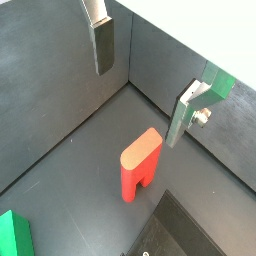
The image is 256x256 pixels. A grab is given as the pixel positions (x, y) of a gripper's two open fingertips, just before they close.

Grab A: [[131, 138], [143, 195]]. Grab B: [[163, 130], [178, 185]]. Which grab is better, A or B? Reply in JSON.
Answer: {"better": "A", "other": "slips"}

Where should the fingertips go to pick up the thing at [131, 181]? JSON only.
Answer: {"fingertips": [[114, 163], [165, 159]]}

